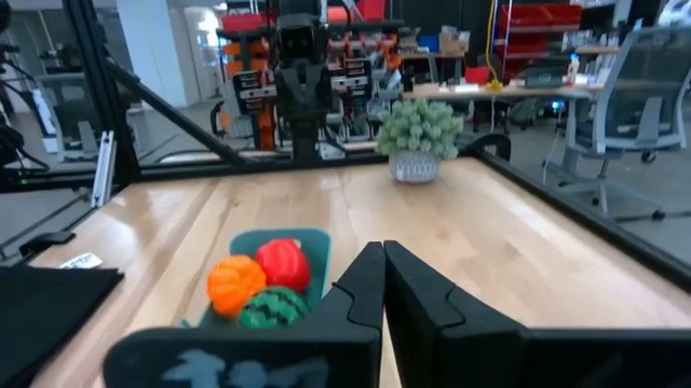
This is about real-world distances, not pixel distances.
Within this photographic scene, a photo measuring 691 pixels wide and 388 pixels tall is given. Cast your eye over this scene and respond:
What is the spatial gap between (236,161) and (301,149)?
13.6 centimetres

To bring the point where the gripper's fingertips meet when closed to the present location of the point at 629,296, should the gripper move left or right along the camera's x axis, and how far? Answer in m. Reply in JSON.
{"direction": "right", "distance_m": 0.260}

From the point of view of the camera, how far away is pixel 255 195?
2.007 ft

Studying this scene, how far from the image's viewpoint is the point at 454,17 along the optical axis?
3.543 metres

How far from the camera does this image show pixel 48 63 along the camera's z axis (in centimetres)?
318.2

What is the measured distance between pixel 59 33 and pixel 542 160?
489.4 centimetres

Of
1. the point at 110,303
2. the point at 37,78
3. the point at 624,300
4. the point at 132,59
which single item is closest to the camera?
the point at 624,300

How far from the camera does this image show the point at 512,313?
0.320 metres

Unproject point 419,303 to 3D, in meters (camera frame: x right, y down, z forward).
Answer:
(0.014, 0.021, 0.066)

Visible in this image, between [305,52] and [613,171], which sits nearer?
[305,52]

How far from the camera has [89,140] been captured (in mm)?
2636

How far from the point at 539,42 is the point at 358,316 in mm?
4344

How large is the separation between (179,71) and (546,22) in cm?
429.2

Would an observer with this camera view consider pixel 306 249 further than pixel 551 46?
No

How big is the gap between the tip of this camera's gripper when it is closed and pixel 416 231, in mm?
372

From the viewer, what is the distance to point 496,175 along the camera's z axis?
651mm

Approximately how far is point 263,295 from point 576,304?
0.286 m

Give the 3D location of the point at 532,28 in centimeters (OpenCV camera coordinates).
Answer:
(189.3, -170.2, 354.0)

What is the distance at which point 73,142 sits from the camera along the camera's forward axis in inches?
106.76

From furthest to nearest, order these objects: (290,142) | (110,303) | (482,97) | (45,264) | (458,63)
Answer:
(458,63)
(482,97)
(290,142)
(45,264)
(110,303)

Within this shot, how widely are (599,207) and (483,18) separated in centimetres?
234.2

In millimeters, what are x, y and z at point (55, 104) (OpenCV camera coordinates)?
(-2259, -707, 2685)

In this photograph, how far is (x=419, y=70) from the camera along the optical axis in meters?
3.503

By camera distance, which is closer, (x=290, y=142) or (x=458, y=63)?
(x=290, y=142)

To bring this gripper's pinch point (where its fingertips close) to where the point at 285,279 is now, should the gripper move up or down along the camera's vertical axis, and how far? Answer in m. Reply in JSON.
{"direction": "down", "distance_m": 0.059}

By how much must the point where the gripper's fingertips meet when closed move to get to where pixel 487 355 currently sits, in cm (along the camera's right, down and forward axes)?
(0.6, 0.0, -6.8)

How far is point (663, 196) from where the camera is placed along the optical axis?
2.281 metres
